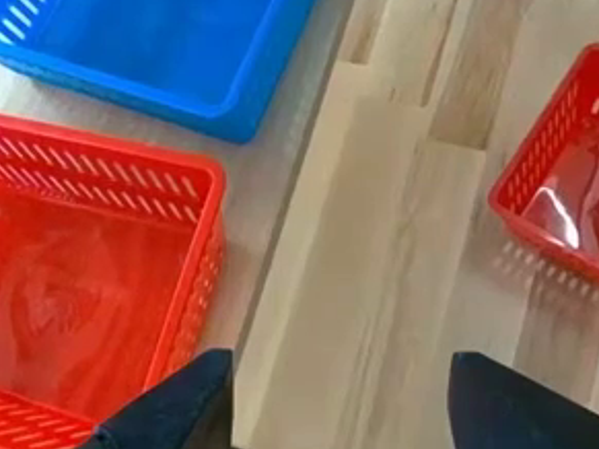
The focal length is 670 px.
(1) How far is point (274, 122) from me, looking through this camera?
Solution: Roughly 29.3 centimeters
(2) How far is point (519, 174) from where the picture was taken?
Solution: Roughly 37.5 centimeters
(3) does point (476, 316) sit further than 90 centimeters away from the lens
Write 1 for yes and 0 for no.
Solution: 0
